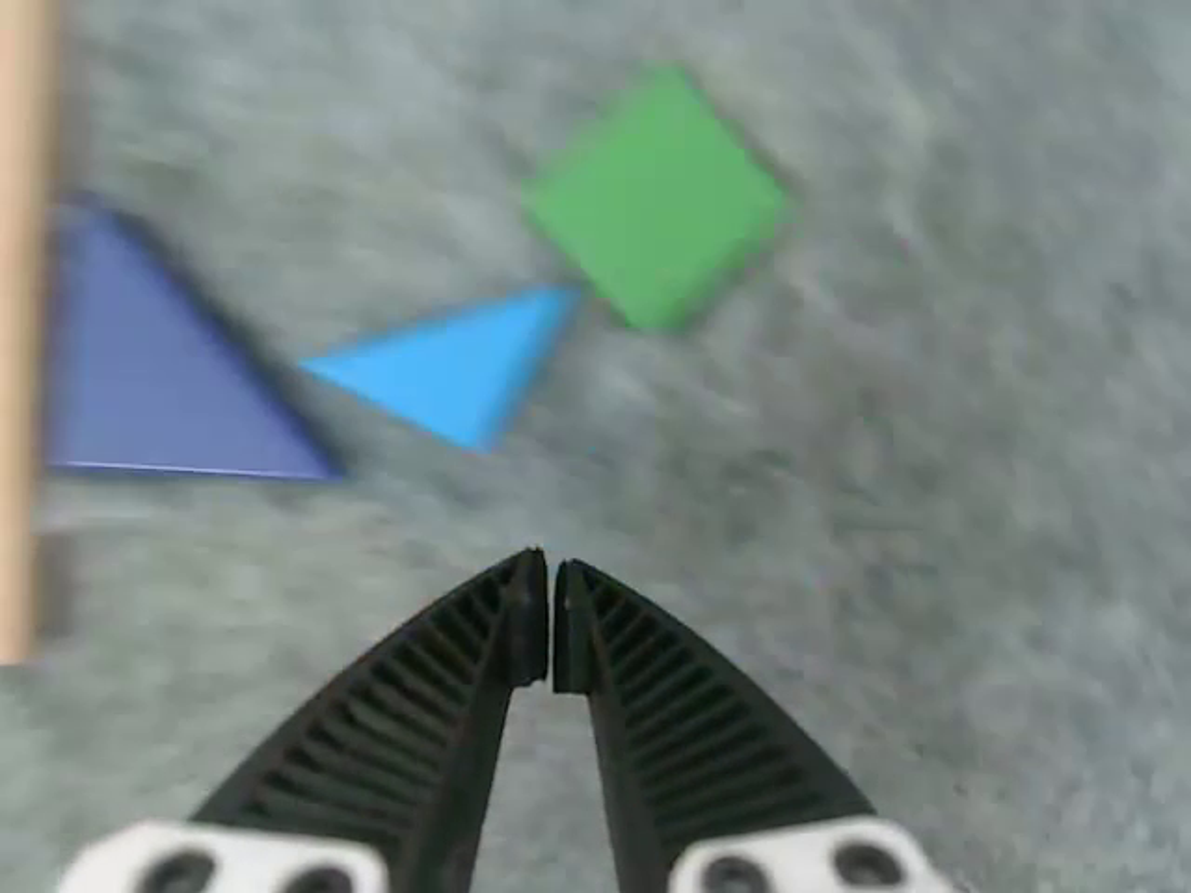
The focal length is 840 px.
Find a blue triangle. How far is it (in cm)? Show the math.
Pixel: (456, 363)
Edges: (437, 320), (473, 447)
Span in pixels = sqrt((473 - 437)^2 + (447 - 320)^2) = 132 px
True span: about 2.3 cm
Distance = focal length * true span / span in pixels = 840 * 2.3 / 132 = 14.6 cm
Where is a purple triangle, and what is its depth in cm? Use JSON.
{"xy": [140, 373], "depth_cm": 14.4}
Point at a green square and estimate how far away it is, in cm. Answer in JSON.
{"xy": [655, 196], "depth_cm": 14.9}
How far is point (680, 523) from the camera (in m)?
0.159
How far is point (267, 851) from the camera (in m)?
0.072
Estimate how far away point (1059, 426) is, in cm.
16.3
